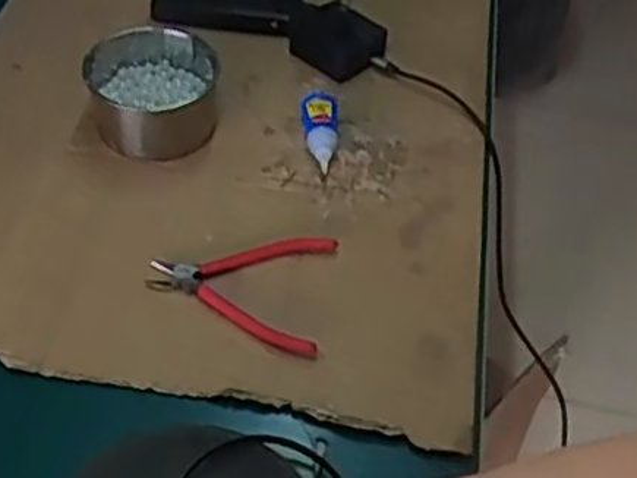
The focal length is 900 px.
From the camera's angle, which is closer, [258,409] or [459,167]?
[258,409]

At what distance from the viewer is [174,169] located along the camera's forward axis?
88.4 centimetres

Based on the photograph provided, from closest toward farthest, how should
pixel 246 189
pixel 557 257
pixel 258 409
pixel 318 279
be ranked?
pixel 258 409
pixel 318 279
pixel 246 189
pixel 557 257

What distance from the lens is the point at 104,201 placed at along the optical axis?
2.689 feet

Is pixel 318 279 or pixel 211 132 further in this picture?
pixel 211 132

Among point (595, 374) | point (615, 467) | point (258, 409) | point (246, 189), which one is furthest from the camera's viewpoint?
point (595, 374)

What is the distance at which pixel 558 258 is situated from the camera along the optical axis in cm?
234.2

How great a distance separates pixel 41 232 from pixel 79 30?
33.7 cm

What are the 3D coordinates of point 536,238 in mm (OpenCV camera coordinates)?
(563, -2, 2319)

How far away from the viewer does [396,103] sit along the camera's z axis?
0.961 metres

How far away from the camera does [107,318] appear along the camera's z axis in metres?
0.747

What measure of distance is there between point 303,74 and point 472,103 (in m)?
0.193

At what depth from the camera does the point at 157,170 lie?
879 mm

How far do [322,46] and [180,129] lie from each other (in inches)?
8.09

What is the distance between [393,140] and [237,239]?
204mm

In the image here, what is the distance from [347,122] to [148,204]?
228 mm

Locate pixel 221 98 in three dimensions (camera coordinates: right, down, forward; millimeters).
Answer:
(-104, -151, 978)

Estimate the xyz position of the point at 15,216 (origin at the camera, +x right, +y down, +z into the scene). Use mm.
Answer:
(-267, -20, 806)

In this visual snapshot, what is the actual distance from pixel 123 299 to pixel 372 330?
20.9 cm

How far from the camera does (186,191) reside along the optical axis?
859mm

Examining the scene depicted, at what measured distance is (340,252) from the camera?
2.602 ft

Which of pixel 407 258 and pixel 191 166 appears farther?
pixel 191 166

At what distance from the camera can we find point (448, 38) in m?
0.994
